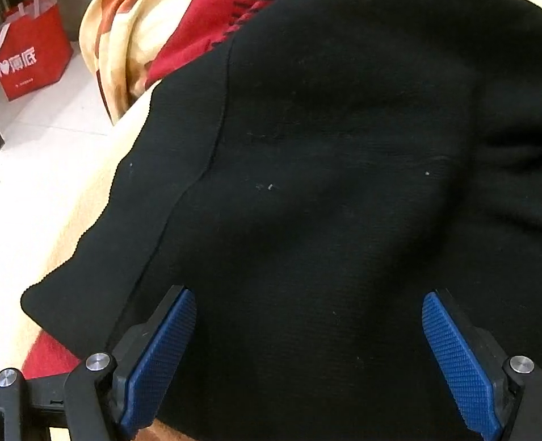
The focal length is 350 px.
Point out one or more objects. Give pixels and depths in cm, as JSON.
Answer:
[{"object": "red bag", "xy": [29, 45], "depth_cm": 102.9}]

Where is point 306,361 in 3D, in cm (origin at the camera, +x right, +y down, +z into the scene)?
(1.1, 4.9, 11.4)

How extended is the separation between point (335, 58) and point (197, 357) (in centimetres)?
14.4

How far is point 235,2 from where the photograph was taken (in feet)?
0.787

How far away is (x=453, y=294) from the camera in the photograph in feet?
0.430

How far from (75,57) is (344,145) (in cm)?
166.3

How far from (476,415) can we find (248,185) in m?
0.123

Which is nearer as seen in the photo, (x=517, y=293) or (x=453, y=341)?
(x=453, y=341)

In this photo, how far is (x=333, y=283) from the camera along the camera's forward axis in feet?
0.415

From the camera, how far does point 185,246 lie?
0.442ft

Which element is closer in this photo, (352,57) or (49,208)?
(352,57)

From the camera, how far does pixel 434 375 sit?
113mm

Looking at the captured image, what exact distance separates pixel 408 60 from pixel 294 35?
0.206 ft

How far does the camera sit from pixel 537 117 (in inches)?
6.37

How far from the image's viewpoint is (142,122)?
0.221 meters

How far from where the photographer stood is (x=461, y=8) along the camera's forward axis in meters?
0.155

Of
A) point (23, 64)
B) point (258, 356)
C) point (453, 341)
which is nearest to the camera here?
point (453, 341)

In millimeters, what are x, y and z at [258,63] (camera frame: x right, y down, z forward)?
(-7, -76, 159)
